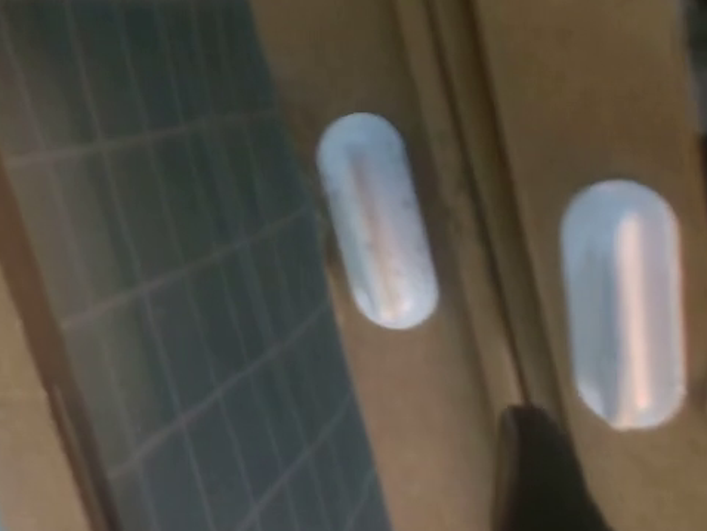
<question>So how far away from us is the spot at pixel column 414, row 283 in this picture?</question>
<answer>Maybe 151 millimeters.</answer>
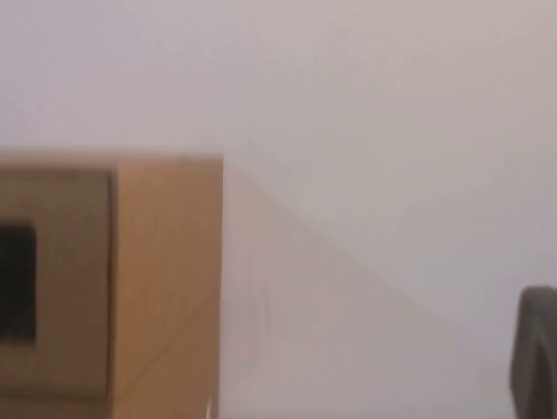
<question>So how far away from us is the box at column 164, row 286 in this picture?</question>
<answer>Maybe 545 millimeters.</answer>
